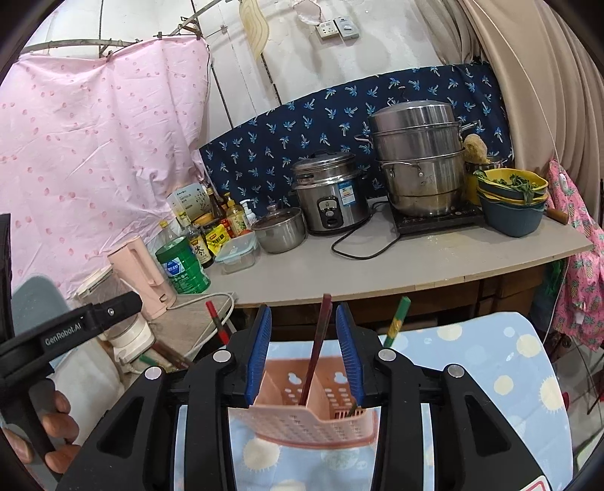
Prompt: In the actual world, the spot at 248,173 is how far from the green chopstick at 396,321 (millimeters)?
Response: 1063 millimeters or so.

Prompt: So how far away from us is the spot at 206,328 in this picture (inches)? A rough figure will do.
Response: 19 inches or so.

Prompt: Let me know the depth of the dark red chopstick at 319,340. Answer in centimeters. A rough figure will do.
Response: It's 21 centimeters away.

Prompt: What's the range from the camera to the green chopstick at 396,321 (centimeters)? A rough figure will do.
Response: I'd say 19 centimeters.

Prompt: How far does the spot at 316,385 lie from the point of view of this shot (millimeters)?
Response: Looks like 247 millimeters.

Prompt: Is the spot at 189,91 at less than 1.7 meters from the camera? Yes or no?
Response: Yes.

